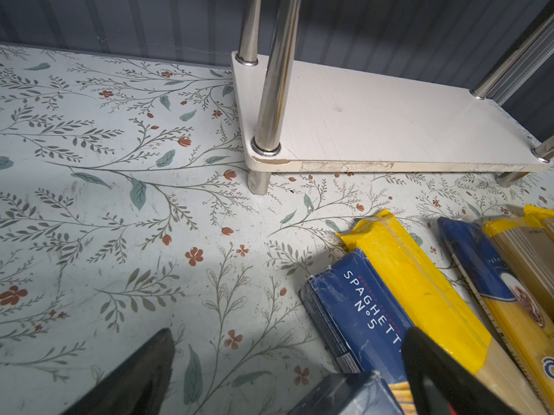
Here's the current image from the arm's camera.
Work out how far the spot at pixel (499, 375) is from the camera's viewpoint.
That's 19.5 centimetres.
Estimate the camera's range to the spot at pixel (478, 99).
Somewhere near 43.7 centimetres.
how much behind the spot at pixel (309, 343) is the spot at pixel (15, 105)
Depth difference is 7.7 centimetres.
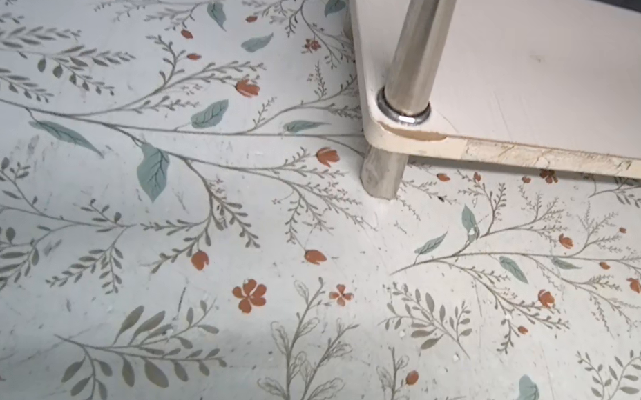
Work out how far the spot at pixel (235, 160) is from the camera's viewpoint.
That's 30.3 centimetres.
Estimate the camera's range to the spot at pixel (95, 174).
Somewhere near 28.6 centimetres.
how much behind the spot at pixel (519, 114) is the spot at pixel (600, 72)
Depth difference is 4.9 centimetres.
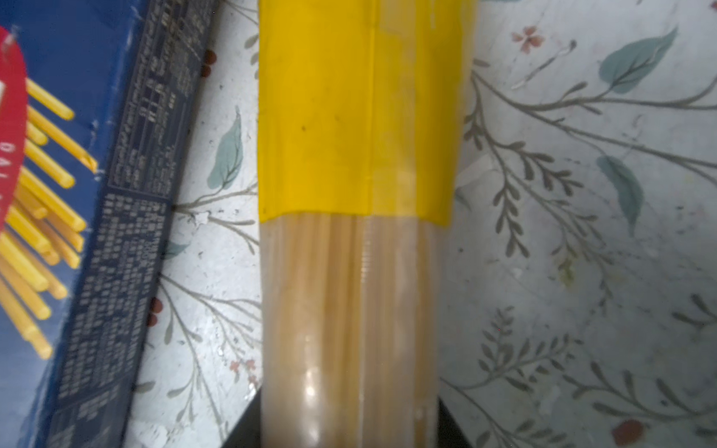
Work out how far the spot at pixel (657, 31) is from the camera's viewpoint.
That's 10.9 centimetres.
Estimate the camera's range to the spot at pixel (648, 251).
Somewhere near 10.4 centimetres.
